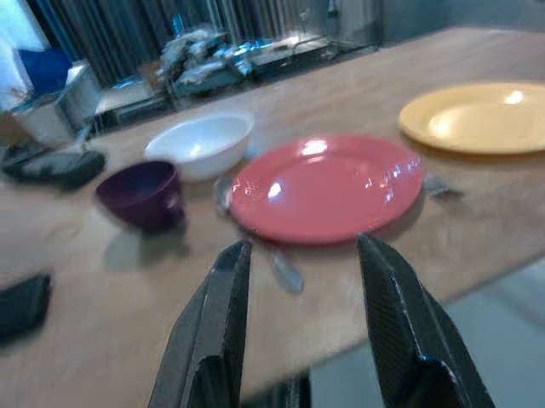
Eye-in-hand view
For my depth test, please say which of the spot at pixel (212, 240) and the spot at pixel (221, 331) is the farther object.
The spot at pixel (212, 240) is deeper.

What depth does the camera see the red plate at (328, 182) at? Use inches.
Maybe 15.8 inches.

What's the depth to the spot at pixel (414, 137)? Use inches.
The camera is 17.2 inches from the spot at pixel (414, 137).

What is the depth value of the spot at pixel (77, 248)? Use inches.
Looks like 16.4 inches.

From where this photo was taken, how far away is the spot at pixel (82, 212)? Use inches.
Depth: 19.3 inches.

Give me the range from the camera to the spot at pixel (452, 194). Use inches.
Roughly 13.4 inches.

At what distance from the camera does the spot at pixel (281, 261) appear? Use inches.
Close to 12.4 inches.

